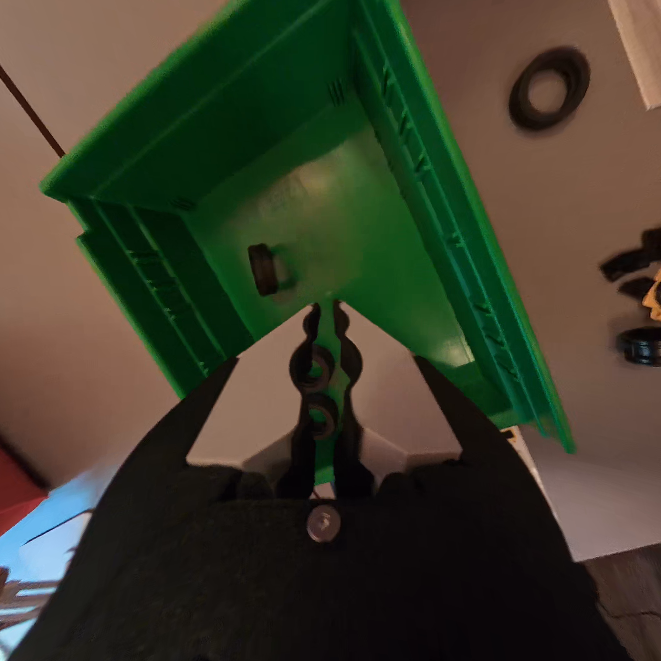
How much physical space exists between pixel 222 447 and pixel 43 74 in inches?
15.14

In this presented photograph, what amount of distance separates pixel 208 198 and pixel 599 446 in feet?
1.379

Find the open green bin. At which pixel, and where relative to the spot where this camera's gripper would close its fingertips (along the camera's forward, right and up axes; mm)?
[214,107], offset (15, -70, 120)

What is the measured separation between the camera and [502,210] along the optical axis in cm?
21.7

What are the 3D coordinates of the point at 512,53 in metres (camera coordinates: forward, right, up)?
(0.191, 0.125, 0.191)

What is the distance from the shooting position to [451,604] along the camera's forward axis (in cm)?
4.1

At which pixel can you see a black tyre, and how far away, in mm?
(264,270), 219 mm

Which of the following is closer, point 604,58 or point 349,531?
point 349,531

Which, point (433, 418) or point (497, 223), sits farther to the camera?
point (497, 223)

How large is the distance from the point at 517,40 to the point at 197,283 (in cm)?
29.3

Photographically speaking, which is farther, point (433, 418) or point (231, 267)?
point (231, 267)

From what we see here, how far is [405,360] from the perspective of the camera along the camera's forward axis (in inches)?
3.71

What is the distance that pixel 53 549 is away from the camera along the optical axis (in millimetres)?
437

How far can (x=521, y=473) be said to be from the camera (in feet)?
0.202

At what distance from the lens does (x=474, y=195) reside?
130mm

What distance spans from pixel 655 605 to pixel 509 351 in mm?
1846

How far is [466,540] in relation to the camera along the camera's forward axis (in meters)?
0.048

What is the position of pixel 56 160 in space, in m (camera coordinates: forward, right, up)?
(0.263, -0.260, 0.161)

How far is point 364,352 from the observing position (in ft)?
0.322
